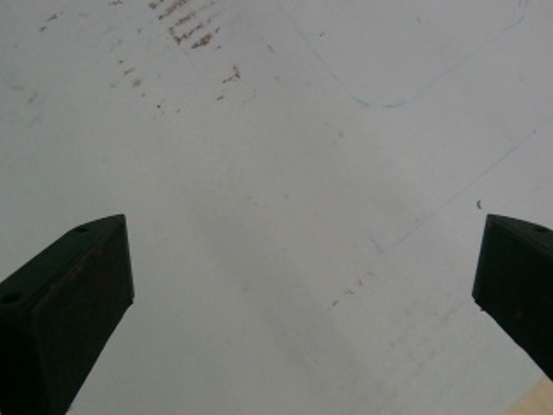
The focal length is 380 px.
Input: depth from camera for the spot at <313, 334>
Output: 23.4 centimeters.
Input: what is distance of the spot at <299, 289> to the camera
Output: 23.8 centimeters.
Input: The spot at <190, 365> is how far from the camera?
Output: 22.4 centimeters.
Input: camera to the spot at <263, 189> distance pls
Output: 24.7 centimeters.
